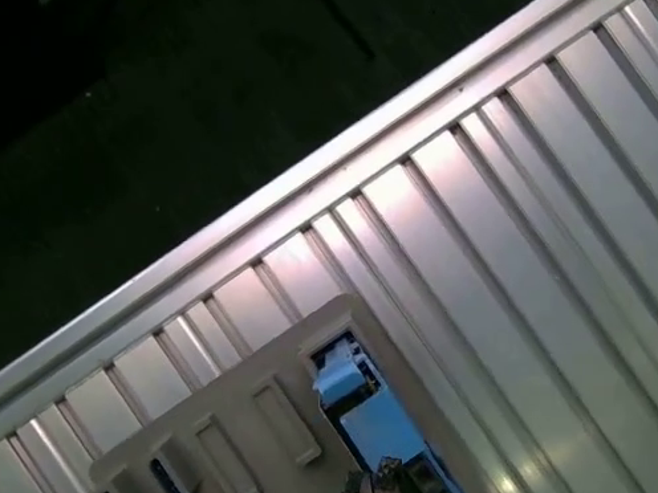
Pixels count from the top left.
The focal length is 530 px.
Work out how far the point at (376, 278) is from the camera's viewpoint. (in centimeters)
34.5 cm
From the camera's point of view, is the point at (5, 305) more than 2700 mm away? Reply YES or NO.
NO
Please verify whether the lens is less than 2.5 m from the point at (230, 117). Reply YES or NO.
YES
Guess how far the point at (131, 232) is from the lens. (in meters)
1.175 m
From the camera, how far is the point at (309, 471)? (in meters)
0.323 m
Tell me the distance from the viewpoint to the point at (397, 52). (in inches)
47.5 in
